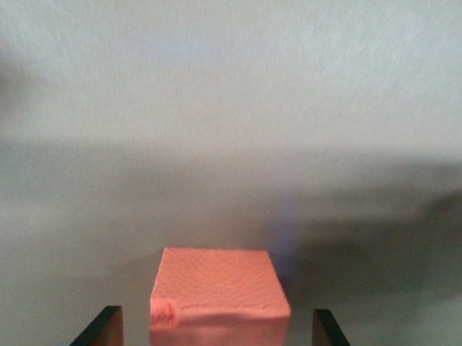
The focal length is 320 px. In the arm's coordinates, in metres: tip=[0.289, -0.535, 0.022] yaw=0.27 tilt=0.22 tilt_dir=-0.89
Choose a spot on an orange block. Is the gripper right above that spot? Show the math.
Orange block: pixel (220, 320)
Spot straight below the gripper: (218, 325)
Offset right in the image: about 0.000 m
Offset up in the image: about 0.024 m
Image right, in the arm's axes = (cos(yaw), sin(yaw)) = (cos(0.27), sin(0.27)) = (0.964, 0.267)
Image up, in the arm's axes = (-sin(yaw), cos(yaw)) = (-0.267, 0.964)
Move = offset right * image right + offset up * image up = 0.000 * (0.964, 0.267) + 0.024 * (-0.267, 0.964) = (-0.006, 0.023) m
Goal = tip + move = (0.289, -0.535) + (-0.006, 0.023) = (0.283, -0.512) m
Length of the move = sqrt((-0.006)^2 + 0.023^2) = 0.024 m
Lined up (within 0.02 m)? 0.024 >= 0.02, so no
